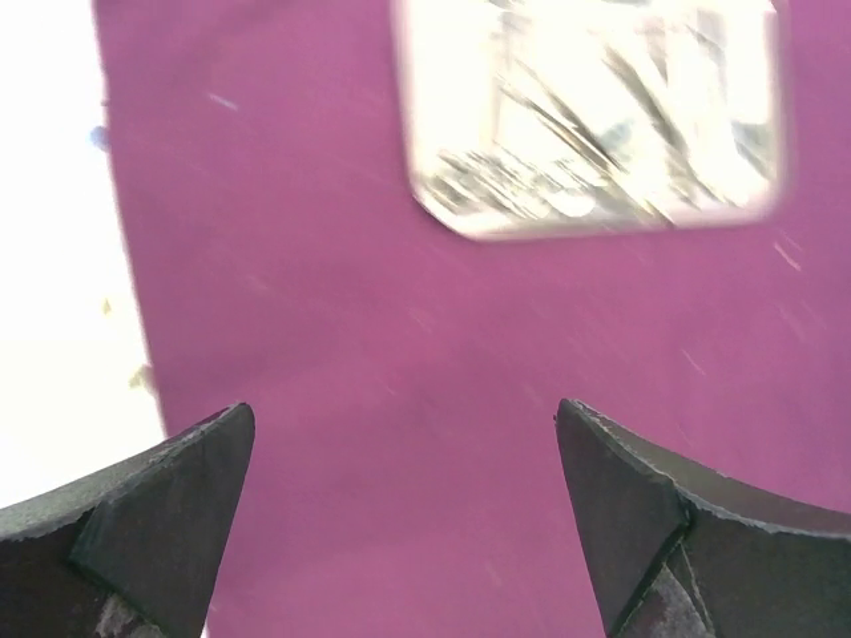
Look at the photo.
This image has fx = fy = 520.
> What is the projected distance from the fingertips to the tray near 597,226 along the approach direction? In centimetres, please. Just the number.
17.9
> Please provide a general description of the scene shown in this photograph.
A blurry view from above shows a purple surface with a pale, rounded-corner container holding several elongated items near the top. Two dark gripper fingers extend into the frame from the lower left and lower right. A very bright white area occupies the left side.
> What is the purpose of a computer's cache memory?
Cache memory stores frequently used data so that the processor can access it more quickly.
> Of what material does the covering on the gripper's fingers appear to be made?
Dark fabric or tape-like material
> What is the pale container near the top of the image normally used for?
A container of this kind is normally used for holding and organising small items.
> Relative to the hand, does the tray near 597,226 fall on the left or right?
right
